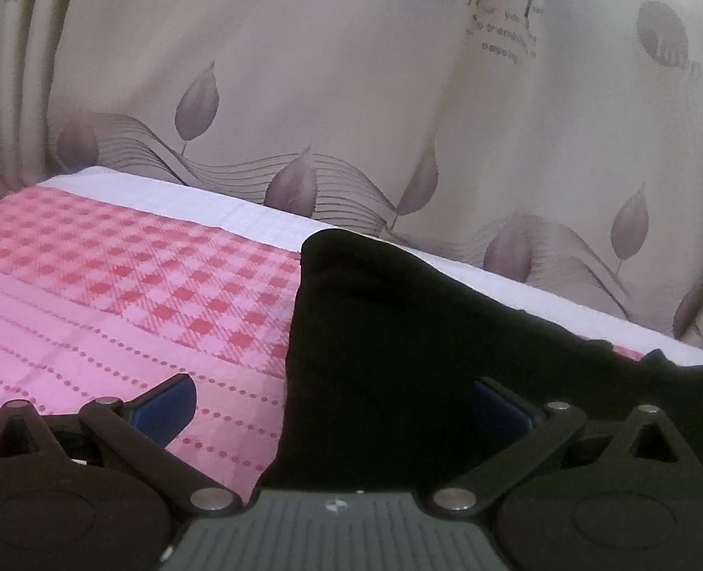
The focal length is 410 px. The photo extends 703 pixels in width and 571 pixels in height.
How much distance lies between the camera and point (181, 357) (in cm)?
20.6

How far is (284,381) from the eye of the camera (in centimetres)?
21.4

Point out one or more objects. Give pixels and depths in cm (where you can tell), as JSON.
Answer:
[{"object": "pink checked bedcover", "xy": [61, 298], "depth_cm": 21.5}, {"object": "black garment", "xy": [395, 353]}, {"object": "leaf-printed curtain", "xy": [340, 104], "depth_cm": 39.7}]

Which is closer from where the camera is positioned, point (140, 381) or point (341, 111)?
point (140, 381)

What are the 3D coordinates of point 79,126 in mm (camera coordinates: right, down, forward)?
(-330, -195, 400)

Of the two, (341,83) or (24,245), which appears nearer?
(24,245)

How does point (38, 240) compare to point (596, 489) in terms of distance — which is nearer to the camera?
point (596, 489)

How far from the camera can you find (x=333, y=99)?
396 mm

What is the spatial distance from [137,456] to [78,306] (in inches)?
7.54

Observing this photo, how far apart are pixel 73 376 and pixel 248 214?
0.269 meters

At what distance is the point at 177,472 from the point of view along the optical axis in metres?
0.066

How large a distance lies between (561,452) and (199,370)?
0.580 feet

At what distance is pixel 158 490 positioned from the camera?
0.200ft

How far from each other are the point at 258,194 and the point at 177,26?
0.727ft

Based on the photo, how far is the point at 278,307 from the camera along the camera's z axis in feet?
0.911

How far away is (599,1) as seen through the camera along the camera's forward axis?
30.2cm

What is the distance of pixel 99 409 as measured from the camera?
0.277ft

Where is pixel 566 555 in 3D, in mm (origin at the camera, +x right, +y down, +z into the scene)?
(30, 38, 43)
